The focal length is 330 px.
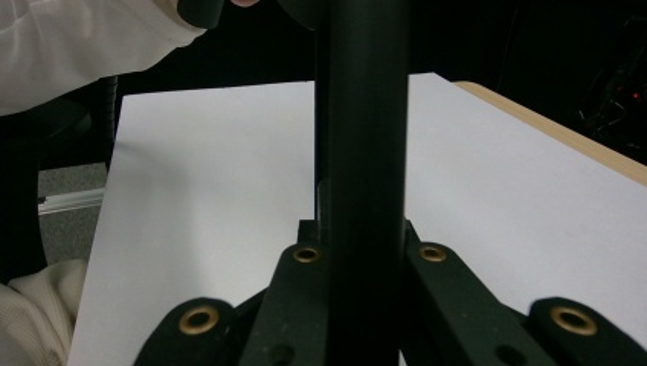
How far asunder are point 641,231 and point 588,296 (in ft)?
0.370

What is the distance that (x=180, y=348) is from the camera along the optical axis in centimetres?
5.0

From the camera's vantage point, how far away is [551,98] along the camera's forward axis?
1.381 m

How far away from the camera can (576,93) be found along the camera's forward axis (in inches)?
52.05

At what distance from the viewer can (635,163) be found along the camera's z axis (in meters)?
0.412

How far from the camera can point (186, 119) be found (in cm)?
39.7

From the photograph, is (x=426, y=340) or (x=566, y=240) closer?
(x=426, y=340)

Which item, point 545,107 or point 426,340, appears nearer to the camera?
point 426,340

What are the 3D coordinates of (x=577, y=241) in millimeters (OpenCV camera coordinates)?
(205, 48, 265)

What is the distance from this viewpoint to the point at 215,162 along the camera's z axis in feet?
1.073

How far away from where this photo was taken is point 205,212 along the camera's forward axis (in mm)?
268

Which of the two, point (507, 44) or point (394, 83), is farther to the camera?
point (507, 44)

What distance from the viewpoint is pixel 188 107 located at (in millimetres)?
422

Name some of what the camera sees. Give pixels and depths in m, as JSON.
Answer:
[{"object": "tube", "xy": [363, 115], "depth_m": 0.055}]

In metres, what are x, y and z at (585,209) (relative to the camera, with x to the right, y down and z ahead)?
(0.239, 0.025, 0.299)

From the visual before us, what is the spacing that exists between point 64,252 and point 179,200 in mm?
988

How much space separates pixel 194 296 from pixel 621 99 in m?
2.068

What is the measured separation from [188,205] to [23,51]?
169 mm
